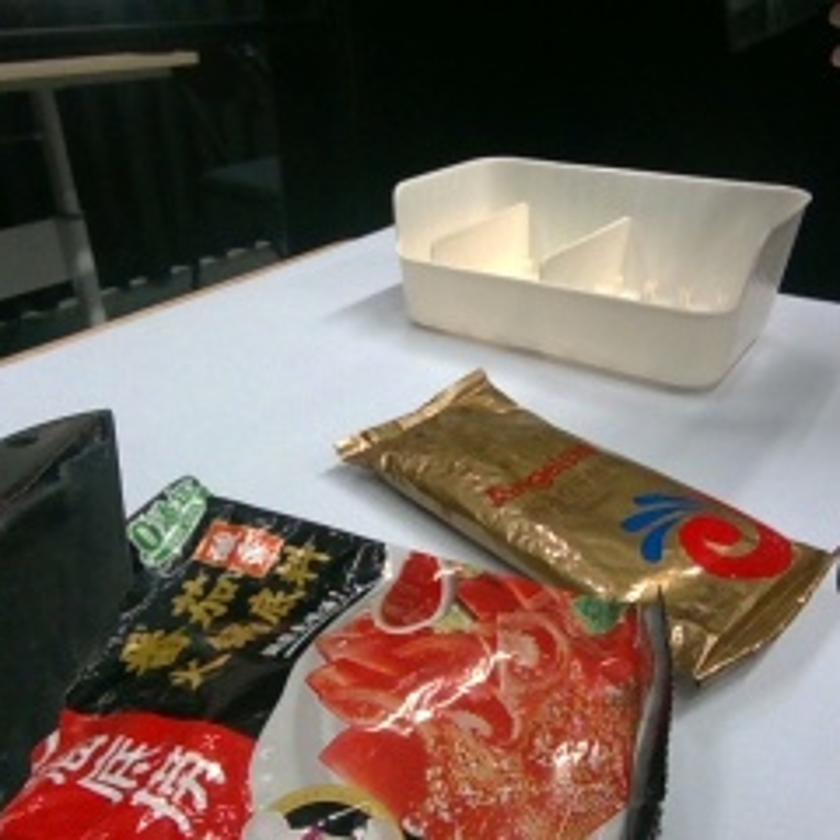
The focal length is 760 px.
In this image, the depth of the box is roughly 51.4 cm.
The real-world length of the box comes to approximately 23.6 cm.
